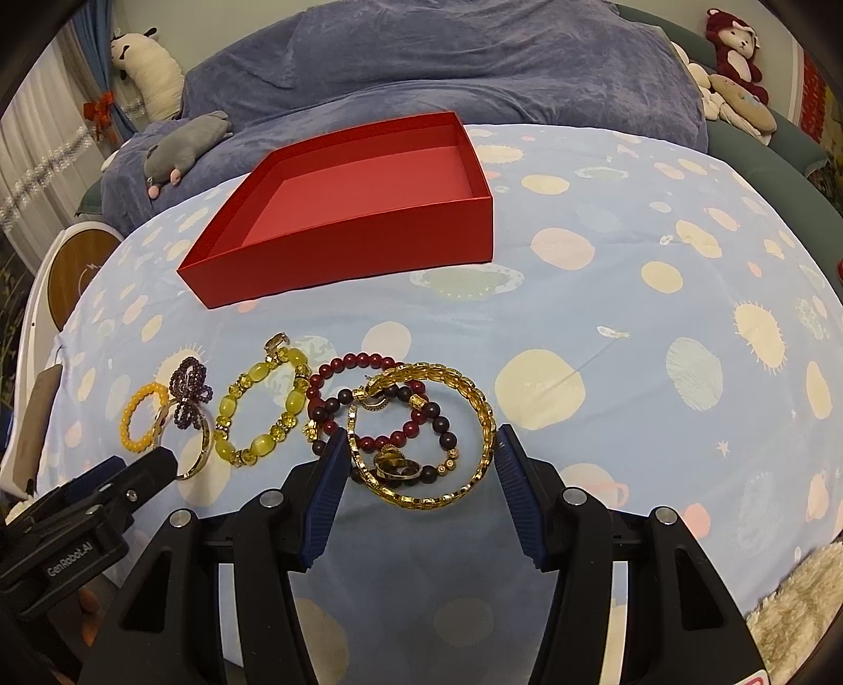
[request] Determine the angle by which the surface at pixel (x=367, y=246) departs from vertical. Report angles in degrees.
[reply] 1 deg
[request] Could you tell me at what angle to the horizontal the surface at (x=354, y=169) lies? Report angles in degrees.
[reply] 3 deg
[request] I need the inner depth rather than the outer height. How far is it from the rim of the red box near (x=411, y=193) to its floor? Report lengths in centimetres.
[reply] 5 cm
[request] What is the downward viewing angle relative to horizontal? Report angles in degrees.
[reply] 53 deg
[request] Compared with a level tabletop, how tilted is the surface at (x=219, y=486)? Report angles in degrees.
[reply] 0 deg
